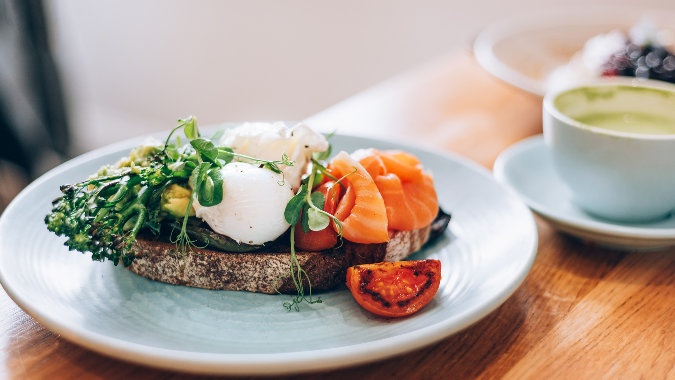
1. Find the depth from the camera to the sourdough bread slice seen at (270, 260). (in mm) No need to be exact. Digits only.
296
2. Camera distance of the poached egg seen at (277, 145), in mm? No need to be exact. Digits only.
313
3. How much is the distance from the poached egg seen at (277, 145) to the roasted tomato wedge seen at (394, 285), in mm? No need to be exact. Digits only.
93
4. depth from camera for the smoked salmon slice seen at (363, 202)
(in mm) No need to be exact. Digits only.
301
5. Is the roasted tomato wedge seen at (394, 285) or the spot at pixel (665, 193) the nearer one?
roasted tomato wedge seen at (394, 285)
